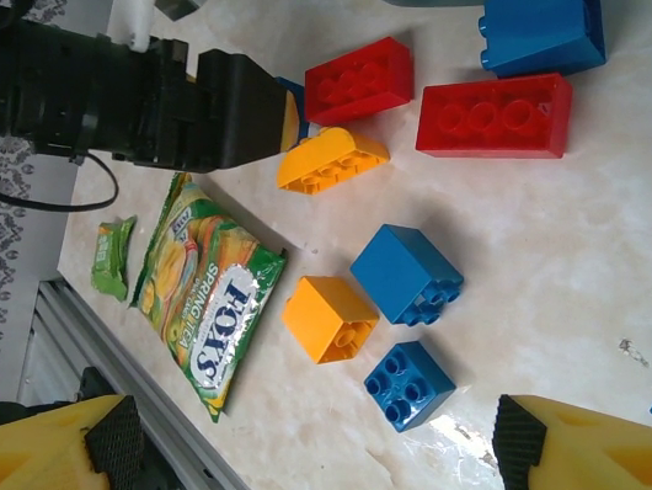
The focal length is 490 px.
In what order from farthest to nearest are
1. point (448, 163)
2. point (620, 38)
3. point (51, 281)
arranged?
point (51, 281) → point (448, 163) → point (620, 38)

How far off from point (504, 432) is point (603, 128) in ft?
0.53

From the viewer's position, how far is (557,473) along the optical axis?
0.240ft

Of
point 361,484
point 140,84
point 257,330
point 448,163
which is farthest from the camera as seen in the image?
point 257,330

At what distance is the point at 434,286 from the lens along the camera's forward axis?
0.22 m

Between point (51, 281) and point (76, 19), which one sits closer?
point (76, 19)

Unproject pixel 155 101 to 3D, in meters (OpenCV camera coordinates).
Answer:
(-0.080, -0.068, 0.225)

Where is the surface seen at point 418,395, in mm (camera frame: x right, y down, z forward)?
(43, 70, 228)

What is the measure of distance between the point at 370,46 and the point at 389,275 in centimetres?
12.5

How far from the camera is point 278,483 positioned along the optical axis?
0.32 m

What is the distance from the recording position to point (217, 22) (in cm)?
41.0

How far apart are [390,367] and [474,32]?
176 mm

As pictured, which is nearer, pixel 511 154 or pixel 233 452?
pixel 511 154

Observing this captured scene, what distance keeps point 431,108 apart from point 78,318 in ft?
1.71

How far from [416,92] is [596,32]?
9.4cm

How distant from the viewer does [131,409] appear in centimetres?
8.9

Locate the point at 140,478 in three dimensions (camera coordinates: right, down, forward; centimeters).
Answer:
(-16.2, 20.4, 42.0)

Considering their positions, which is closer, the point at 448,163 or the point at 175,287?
the point at 448,163

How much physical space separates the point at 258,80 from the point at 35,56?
103 millimetres

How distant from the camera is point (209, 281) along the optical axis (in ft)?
1.13

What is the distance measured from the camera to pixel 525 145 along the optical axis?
0.20 m

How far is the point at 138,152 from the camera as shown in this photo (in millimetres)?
238

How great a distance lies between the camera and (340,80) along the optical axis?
27.7 cm
